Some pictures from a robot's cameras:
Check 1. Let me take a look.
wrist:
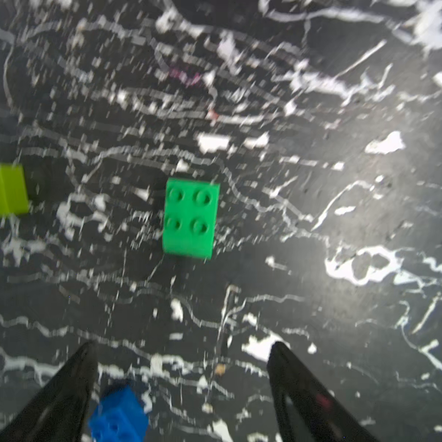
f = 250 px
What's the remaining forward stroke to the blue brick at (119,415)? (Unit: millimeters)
37

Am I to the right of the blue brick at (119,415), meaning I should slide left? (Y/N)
Y

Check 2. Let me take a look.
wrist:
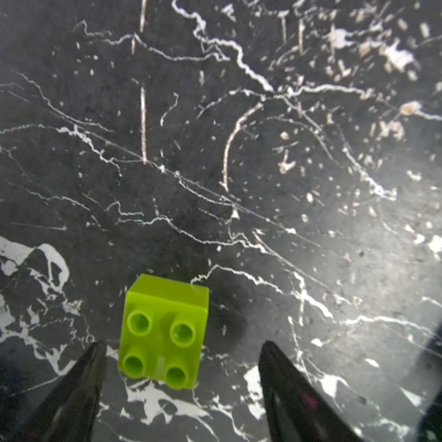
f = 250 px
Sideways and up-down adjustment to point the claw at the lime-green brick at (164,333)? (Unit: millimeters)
8 left, then 12 up

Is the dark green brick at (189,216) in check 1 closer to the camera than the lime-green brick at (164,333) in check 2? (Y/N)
N

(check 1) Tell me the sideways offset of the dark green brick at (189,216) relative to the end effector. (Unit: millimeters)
3 right

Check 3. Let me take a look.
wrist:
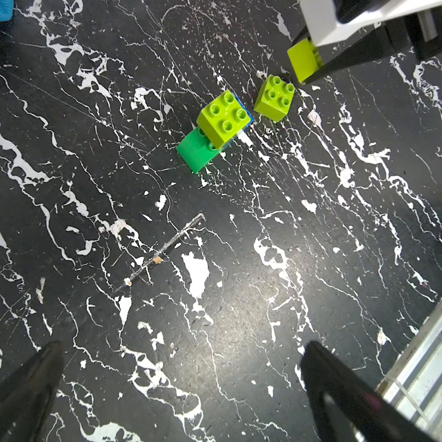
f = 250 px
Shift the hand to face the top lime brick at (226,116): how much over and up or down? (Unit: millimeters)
34 right, then 65 up

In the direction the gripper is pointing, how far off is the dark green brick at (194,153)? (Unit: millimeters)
176

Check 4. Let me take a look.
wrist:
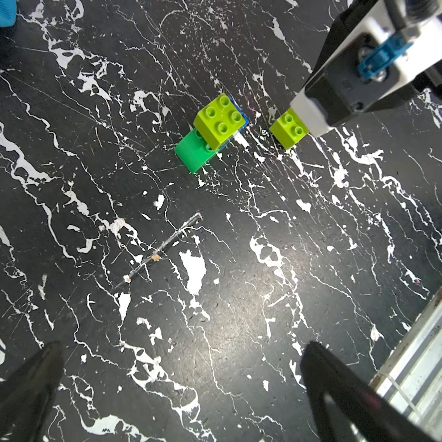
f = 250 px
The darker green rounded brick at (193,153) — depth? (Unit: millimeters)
244

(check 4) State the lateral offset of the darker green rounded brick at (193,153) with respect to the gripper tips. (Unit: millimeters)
8 right

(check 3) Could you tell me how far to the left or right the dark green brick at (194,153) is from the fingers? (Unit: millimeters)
10 right

